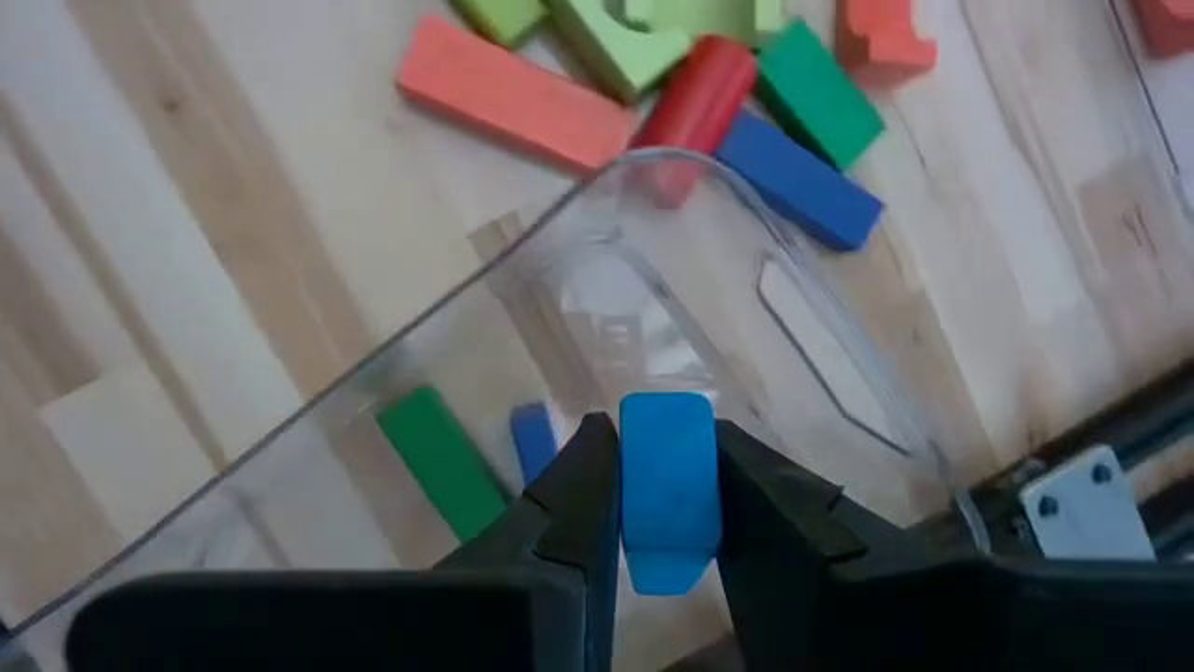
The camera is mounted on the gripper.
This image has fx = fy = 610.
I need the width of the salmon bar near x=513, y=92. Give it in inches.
1.2in.

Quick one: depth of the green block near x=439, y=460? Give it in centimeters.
23.6cm.

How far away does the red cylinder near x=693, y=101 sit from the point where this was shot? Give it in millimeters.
228mm.

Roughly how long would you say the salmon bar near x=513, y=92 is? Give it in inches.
3.5in.

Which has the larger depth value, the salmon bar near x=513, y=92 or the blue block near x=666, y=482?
The salmon bar.

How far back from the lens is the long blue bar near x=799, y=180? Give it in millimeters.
248mm.

